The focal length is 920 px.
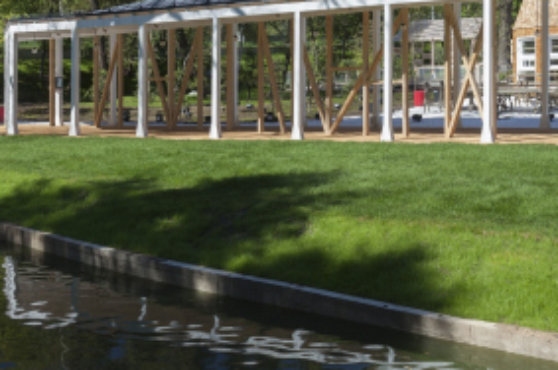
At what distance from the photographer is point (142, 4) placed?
22366 mm

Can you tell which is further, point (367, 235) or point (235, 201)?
point (235, 201)

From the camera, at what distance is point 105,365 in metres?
7.46

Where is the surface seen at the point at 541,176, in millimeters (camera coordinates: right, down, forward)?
(3375, -124, 12076)

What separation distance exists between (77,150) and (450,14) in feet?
26.8

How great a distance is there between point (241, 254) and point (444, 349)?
3.13 m

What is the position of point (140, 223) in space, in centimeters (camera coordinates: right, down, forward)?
(-180, 50, 1201)

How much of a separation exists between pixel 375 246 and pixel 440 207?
4.24ft

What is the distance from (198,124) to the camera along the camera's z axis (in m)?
24.9

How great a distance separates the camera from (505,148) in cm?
1499

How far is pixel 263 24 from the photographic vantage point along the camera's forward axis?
71.1 ft

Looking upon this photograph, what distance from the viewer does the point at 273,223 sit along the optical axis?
11006mm

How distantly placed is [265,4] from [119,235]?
9.32 meters

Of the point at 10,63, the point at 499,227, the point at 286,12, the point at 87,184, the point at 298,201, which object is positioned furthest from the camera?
the point at 10,63

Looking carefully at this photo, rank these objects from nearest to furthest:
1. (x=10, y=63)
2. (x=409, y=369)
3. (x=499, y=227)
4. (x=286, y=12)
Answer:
(x=409, y=369), (x=499, y=227), (x=286, y=12), (x=10, y=63)

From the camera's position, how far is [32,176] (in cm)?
1544

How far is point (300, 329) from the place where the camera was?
8575 mm

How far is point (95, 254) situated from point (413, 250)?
13.5 feet

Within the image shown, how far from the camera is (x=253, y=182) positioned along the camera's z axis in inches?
518

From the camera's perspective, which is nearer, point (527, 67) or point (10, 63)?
point (10, 63)

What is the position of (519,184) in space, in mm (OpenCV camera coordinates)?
(2978, -22, 11611)

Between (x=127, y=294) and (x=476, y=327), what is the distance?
12.6ft

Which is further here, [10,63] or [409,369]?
[10,63]
